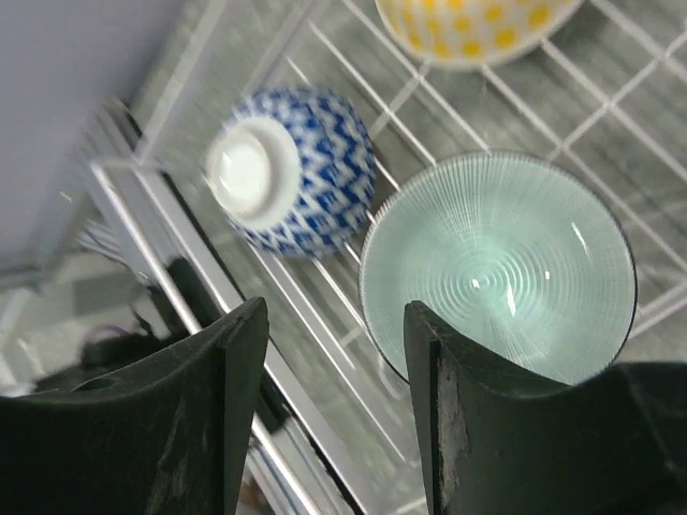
The spot at 242,93 lies at roughly 362 millimeters from the camera.
The mint bowl @ 499,263 lies at roughly 205 millimeters from the camera.
The blue bowl @ 290,172 lies at roughly 233 millimeters from the camera.
The spot at 154,480 lies at roughly 61 millimeters from the camera.
The spot at 366,86 lies at roughly 304 millimeters from the camera.
The spot at 519,261 lies at roughly 200 millimeters from the camera.
The estimated distance from the mint bowl @ 499,263 to the spot at 366,86 is 172 millimeters.
